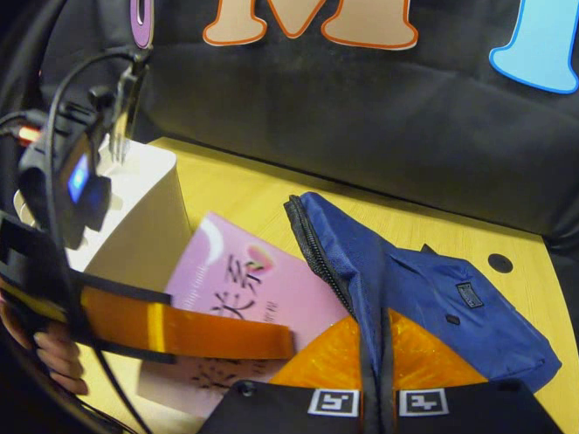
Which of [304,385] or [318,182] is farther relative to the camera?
[318,182]

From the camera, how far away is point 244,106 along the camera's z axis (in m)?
0.53

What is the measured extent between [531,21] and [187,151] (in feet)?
2.73

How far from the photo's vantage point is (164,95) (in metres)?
0.57

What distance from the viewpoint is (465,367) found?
0.08 meters

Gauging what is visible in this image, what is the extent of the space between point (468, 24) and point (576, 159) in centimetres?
33.8

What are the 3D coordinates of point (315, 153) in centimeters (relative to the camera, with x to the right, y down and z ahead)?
(4.9, -14.4, 54.5)

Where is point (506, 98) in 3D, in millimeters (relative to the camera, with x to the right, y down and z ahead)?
(323, -214, 298)

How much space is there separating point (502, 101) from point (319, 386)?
0.47 m

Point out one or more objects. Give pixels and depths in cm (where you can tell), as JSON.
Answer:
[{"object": "bookshelf", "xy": [146, 228], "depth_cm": 30.8}, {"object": "pink book", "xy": [237, 280]}]

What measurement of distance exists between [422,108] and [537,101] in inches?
7.94

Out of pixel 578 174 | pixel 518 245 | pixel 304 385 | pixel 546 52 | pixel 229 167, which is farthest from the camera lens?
pixel 229 167

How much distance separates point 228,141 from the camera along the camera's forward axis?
61.9 cm

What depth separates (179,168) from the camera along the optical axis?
0.65m

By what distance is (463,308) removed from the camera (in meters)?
0.31

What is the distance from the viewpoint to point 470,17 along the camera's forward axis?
0.799 feet

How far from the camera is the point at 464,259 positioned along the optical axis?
0.40m

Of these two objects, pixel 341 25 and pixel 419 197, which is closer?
pixel 341 25
